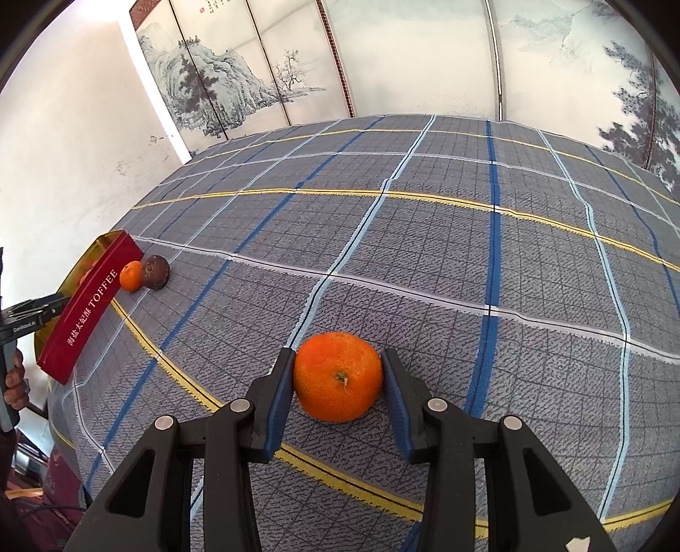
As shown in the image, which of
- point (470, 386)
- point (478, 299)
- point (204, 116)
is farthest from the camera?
point (204, 116)

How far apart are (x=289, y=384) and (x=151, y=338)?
17.0 cm

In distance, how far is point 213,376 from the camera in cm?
14.6

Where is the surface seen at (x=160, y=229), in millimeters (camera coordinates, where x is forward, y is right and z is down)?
(340, -285, -95)

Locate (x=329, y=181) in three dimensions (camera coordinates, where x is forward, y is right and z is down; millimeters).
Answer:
(275, -11, -119)

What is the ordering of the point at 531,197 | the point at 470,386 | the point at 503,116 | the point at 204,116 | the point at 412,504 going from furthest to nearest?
the point at 204,116 → the point at 503,116 → the point at 531,197 → the point at 470,386 → the point at 412,504

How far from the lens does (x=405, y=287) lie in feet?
0.514

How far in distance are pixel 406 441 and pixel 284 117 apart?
1.365m

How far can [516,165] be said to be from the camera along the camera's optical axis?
0.750ft

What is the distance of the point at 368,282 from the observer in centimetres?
16.7

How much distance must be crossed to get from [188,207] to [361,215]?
307 mm

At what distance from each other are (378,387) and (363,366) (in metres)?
0.012

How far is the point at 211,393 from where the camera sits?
138 mm

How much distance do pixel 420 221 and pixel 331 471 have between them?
0.181 m

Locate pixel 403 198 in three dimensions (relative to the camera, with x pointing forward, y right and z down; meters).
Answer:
(0.221, 0.058, -0.080)

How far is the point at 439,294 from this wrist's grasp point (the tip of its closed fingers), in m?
0.069

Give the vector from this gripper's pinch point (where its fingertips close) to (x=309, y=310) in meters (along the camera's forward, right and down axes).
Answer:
(0.034, -0.020, -0.023)

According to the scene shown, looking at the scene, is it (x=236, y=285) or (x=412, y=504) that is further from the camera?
(x=236, y=285)

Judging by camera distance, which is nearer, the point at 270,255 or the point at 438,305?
the point at 438,305

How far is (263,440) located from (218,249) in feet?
0.721

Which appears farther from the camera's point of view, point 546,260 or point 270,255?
point 270,255

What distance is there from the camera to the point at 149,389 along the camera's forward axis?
0.487ft

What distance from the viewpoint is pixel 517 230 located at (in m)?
0.165

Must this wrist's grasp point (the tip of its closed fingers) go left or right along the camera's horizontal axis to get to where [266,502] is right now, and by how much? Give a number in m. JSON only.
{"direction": "left", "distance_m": 0.036}

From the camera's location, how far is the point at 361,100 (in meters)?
0.709

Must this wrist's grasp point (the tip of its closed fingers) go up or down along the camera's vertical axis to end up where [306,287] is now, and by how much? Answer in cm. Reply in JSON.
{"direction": "up", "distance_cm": 3.7}

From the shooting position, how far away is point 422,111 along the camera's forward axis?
0.651m
